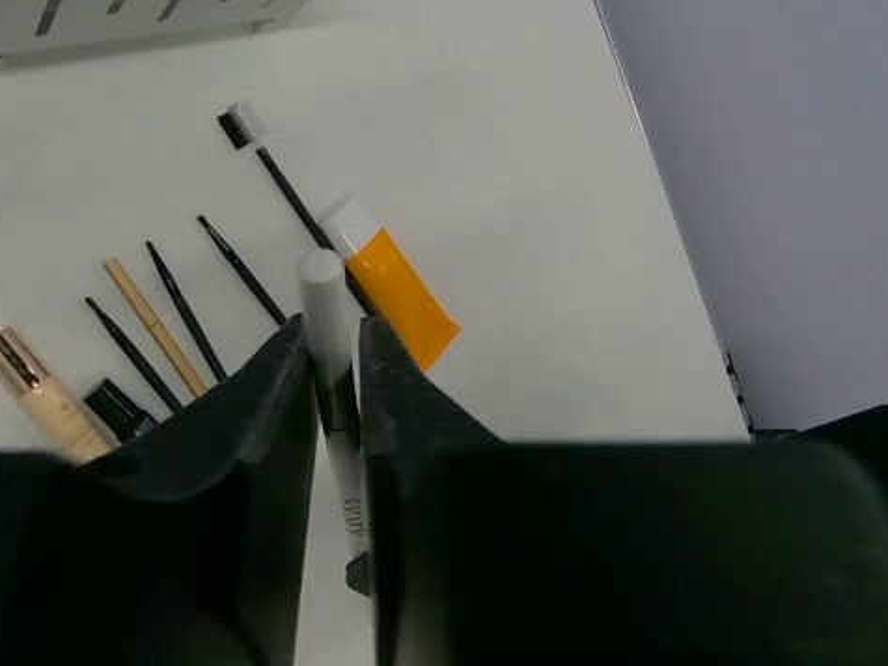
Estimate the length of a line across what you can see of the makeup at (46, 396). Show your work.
Real span: about 1.9 cm
Opposite edges: (26, 414), (60, 385)
Span in the image = sqrt((60 - 26)^2 + (414 - 385)^2) = 45 px
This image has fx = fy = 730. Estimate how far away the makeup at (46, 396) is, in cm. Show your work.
Depth = focal length * real span / span in the image = 730 * 1.9 / 45 = 30.8 cm
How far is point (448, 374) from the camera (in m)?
0.476
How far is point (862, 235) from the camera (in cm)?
58.1
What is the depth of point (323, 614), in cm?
39.6
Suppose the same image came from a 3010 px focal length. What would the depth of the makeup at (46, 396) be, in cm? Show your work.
Depth = focal length * real span / span in the image = 3010 * 1.9 / 45 = 127.1 cm
